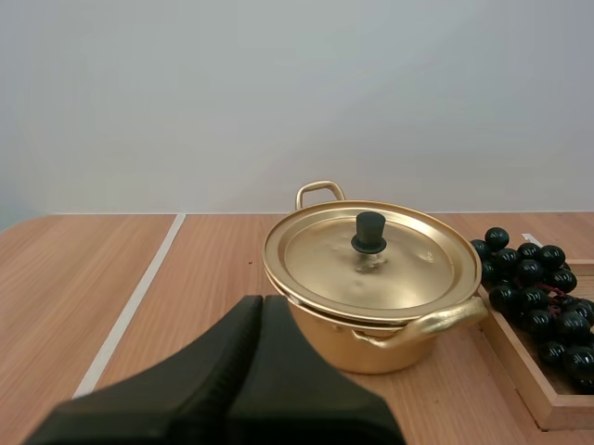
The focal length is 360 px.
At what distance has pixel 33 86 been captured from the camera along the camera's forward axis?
41.2 centimetres

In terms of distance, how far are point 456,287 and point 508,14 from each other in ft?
1.070

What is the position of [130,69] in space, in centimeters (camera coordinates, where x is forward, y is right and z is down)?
(40.5, -19.6, -17.1)

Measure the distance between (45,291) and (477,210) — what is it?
531 millimetres

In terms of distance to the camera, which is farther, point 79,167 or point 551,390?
point 79,167

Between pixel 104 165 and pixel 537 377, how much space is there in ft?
1.648

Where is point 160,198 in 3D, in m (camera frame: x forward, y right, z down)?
(0.487, -0.194, -0.029)

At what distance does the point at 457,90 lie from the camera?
0.426 meters

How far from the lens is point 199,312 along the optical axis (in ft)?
1.081

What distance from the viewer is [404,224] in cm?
33.5

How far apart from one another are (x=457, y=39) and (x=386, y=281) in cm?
30.6

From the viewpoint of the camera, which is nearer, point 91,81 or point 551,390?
point 551,390

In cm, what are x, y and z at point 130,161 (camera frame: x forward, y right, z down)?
(46.0, -22.2, -7.5)

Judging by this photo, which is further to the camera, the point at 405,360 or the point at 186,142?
the point at 186,142

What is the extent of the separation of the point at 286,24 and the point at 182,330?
329 mm

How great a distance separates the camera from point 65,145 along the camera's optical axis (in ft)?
1.467

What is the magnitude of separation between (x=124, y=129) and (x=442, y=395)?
0.438 metres

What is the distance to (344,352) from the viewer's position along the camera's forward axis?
255 millimetres

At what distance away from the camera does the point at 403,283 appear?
0.253 metres

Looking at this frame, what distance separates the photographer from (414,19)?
15.28 inches

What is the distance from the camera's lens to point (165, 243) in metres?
0.432
